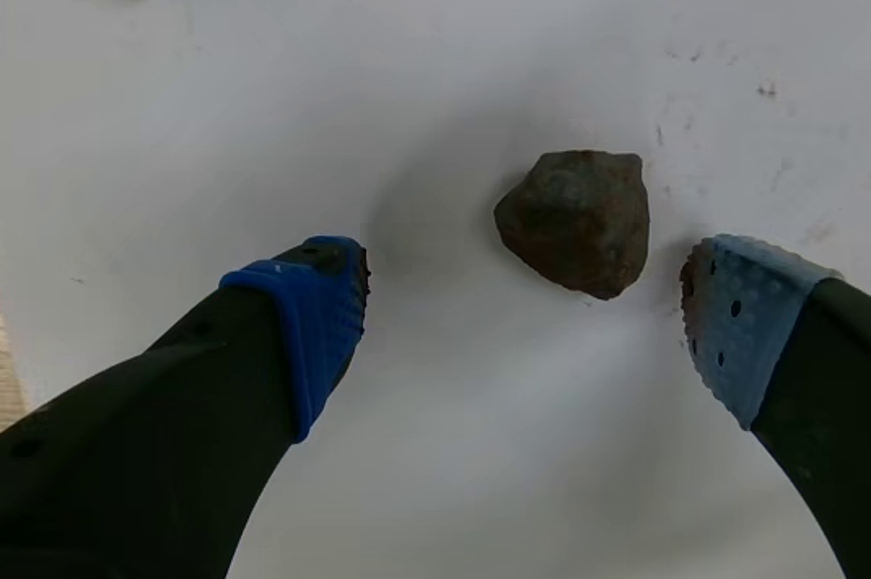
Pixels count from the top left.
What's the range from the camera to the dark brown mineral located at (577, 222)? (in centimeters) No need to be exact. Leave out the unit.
10
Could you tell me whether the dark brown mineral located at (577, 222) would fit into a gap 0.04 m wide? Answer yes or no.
Yes
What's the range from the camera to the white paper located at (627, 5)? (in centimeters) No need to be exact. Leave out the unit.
10
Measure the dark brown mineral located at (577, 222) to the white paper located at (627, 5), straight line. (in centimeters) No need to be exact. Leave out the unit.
3
